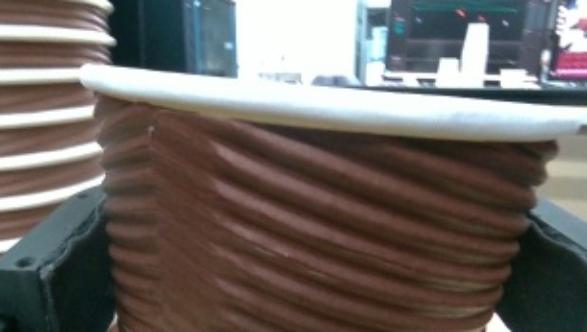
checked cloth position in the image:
No checked cloth in view.
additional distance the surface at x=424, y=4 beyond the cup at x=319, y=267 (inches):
65.6
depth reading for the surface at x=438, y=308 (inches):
2.5
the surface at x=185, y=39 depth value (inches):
59.2
